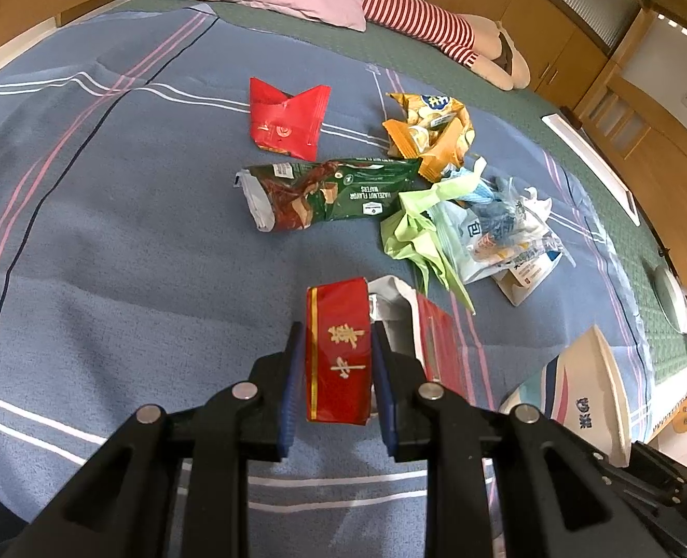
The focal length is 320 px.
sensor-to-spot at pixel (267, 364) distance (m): 0.094
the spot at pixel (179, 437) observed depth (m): 0.066
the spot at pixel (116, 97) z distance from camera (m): 0.216
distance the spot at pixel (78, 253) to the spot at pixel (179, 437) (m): 0.153
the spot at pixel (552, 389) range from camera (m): 0.161
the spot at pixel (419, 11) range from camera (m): 0.691
